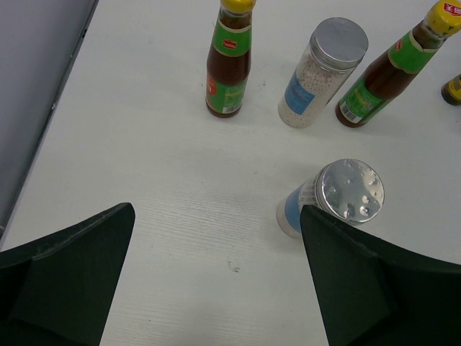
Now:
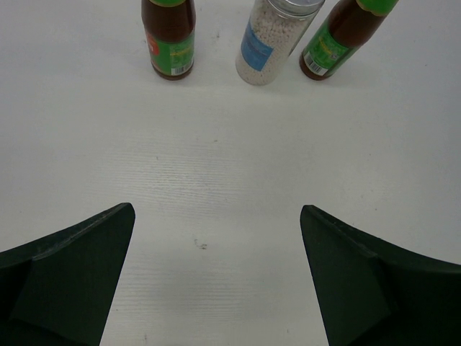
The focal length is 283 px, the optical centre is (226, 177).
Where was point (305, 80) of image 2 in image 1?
[340, 126]
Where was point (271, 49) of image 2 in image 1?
[313, 96]
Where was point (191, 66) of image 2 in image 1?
[239, 107]
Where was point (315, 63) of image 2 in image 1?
[351, 112]
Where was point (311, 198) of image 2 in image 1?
hidden
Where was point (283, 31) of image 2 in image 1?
[325, 81]
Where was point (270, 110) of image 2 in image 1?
[307, 150]
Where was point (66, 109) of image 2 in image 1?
[130, 134]
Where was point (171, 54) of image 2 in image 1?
[226, 95]
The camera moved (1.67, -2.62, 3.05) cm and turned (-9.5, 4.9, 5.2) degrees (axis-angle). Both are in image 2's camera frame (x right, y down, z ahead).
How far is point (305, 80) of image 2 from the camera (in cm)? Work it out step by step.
Match in image 1: (340, 126)
Lens distortion: small
With the camera's turn undone = (340, 126) rotated by (9.5, -4.9, -5.2) degrees = (310, 69)
Parallax in y = 69 - 80 = -11 px
Pixels from centre = 69 - 177 = -108 px
Depth = (focal length × move down - pixels from centre × move ahead) / parallax = (283 × (-2.62) - (-108) × 3.05) / (-11) = (-741.46 - (-329.4)) / (-11) = -412.06 / (-11) = 37.5 cm
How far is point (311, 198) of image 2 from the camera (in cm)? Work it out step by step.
Match in image 1: hidden, so can't triangulate
Estimated depth ≈ 35.7 cm
